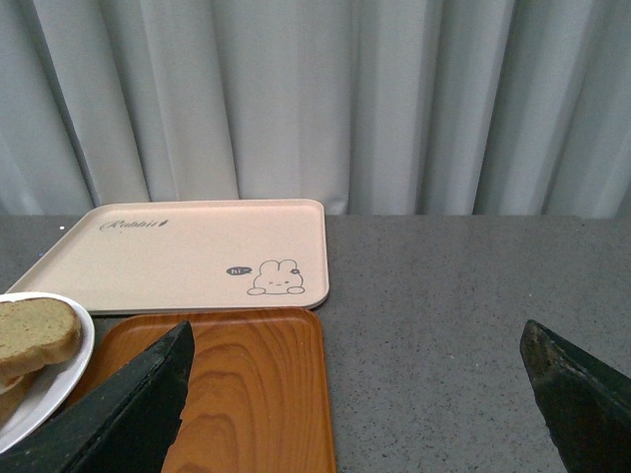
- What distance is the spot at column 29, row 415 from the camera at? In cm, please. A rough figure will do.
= 32
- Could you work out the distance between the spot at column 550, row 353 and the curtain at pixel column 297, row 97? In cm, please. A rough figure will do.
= 53
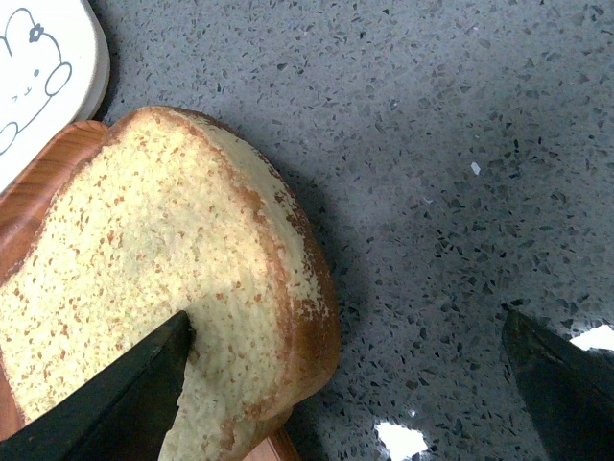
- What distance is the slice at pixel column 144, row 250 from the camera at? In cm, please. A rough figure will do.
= 11
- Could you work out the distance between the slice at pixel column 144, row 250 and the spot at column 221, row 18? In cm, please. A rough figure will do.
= 10
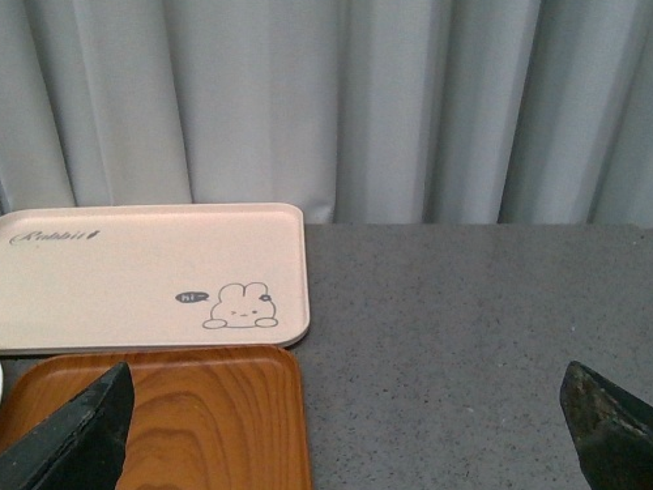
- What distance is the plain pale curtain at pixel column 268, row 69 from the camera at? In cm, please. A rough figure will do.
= 56
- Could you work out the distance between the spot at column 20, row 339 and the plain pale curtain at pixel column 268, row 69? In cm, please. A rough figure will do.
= 36
